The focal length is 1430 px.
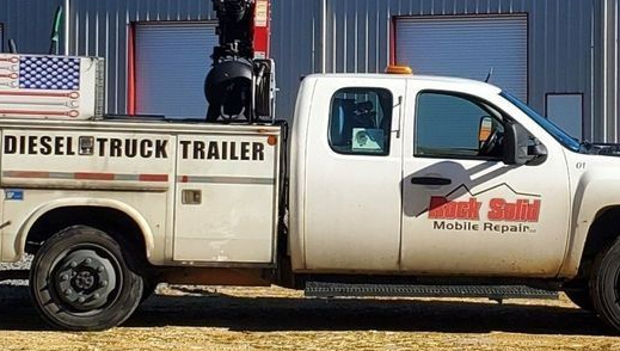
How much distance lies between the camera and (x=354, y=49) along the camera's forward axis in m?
33.2

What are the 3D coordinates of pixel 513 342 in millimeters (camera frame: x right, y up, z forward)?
(1468, -1203, 10326)

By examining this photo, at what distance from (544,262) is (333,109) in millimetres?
1923

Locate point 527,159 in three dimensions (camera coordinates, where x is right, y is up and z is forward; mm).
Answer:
(1590, 118, 10399)

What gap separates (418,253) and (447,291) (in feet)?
1.14

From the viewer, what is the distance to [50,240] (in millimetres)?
10552

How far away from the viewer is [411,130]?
1052 centimetres

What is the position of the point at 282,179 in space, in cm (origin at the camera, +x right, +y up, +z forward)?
(-20, -3, 1063)

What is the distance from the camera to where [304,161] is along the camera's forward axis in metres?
10.5

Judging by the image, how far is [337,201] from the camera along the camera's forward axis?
10.5 metres

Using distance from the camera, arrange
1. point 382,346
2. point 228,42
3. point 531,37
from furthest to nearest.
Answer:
point 531,37
point 228,42
point 382,346

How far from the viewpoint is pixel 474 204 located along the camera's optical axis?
1044 centimetres

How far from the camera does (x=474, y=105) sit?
10695 millimetres

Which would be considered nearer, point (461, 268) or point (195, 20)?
point (461, 268)

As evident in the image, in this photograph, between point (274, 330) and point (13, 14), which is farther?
point (13, 14)

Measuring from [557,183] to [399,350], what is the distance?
180 centimetres

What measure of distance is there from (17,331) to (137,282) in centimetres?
98

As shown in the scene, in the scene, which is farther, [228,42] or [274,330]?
[228,42]

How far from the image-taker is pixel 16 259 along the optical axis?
35.1 ft

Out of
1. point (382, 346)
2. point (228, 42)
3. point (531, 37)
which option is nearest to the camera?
point (382, 346)

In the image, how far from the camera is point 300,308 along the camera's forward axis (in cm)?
1232

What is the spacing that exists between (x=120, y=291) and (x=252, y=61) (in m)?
2.75

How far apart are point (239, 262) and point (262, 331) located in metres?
0.61
